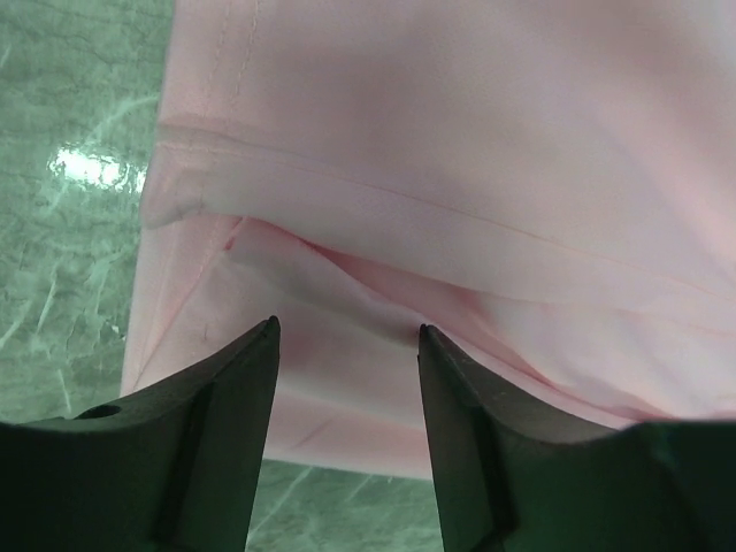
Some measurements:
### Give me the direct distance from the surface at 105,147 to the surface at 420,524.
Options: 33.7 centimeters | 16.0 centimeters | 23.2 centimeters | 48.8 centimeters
23.2 centimeters

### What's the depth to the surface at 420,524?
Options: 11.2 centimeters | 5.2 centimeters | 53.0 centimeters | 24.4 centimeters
24.4 centimeters

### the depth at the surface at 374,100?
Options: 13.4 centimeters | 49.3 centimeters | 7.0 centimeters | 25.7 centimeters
13.4 centimeters

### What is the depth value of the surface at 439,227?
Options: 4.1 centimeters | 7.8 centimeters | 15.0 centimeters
15.0 centimeters

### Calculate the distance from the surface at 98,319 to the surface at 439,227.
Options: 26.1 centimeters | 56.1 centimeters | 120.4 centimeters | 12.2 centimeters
12.2 centimeters

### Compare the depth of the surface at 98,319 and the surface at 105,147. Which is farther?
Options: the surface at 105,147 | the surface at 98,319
the surface at 98,319

